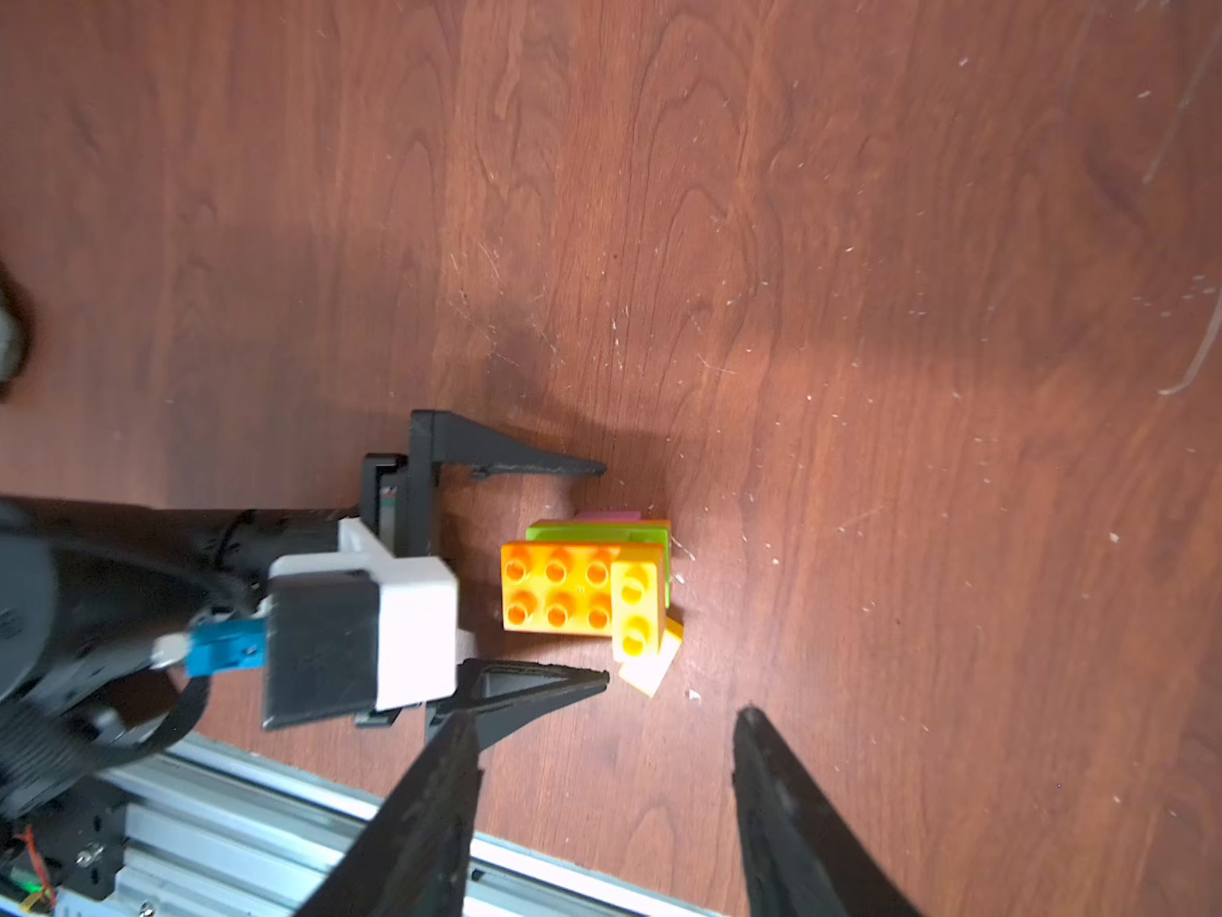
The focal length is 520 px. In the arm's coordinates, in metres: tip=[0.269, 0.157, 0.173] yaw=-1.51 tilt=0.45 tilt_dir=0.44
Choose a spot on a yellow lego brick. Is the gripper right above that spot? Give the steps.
Yellow lego brick: pixel (636, 587)
Where the gripper would land: (659, 575)
Error right in the picture ≈ -0.009 m
Error up in the picture ≈ -0.004 m
Picture right, in the arm's axes = (cos(yaw), sin(yaw)) = (cos(-1.51), sin(-1.51)) = (0.061, -0.998)
Picture up, in the arm's axes = (-sin(yaw), cos(yaw)) = (0.998, 0.061)
Move = error right × picture right + error up × picture up = -0.009 × (0.061, -0.998) + (-0.004) × (0.998, 0.061) = (-0.005, 0.009) m
New position = tip + move = (0.269, 0.157) + (-0.005, 0.009) = (0.264, 0.166) m
Length of the move = √((-0.005)² + 0.009²) = 0.010 m
Lined up (within 0.02 m)? 0.010 < 0.02, so yes
